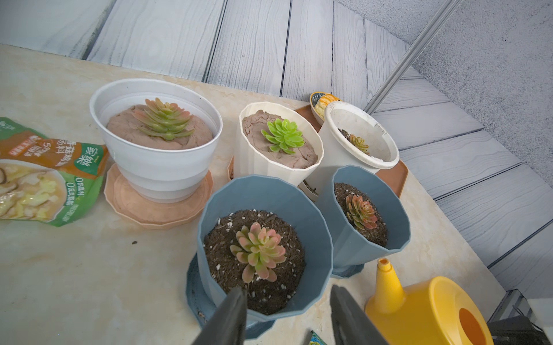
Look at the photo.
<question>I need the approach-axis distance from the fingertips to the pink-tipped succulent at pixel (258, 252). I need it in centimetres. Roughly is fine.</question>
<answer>9</answer>
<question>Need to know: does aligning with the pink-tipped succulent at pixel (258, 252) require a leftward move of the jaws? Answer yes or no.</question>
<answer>Yes.</answer>
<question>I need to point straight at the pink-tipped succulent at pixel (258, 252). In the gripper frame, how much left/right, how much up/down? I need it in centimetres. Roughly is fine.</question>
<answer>3 left / 7 down</answer>
